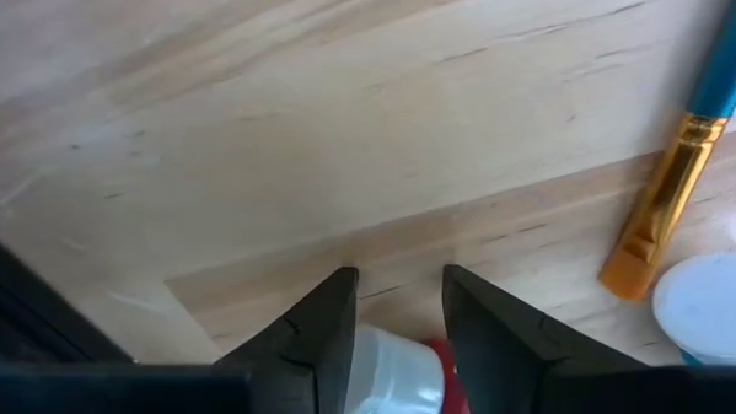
For the spot at x=93, y=339 and the blue-handled brush seen at x=672, y=187, how much farther from the camera is the first? Tell me briefly. Approximately 25 mm.
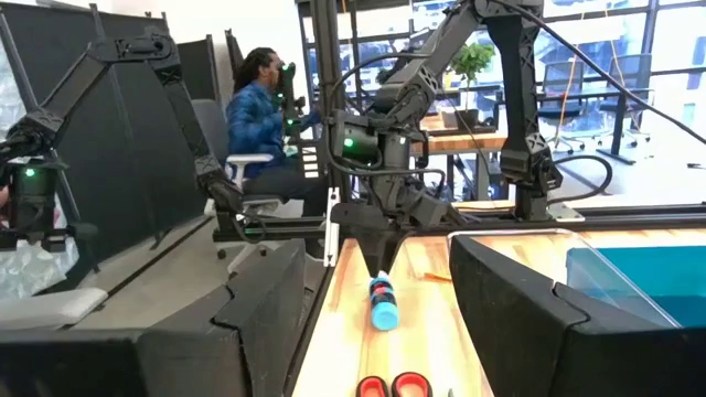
For the seated person seen at x=259, y=116 and the spot at x=424, y=216, how much farther from the camera is the first? Tell me briefly. Approximately 1494 mm.
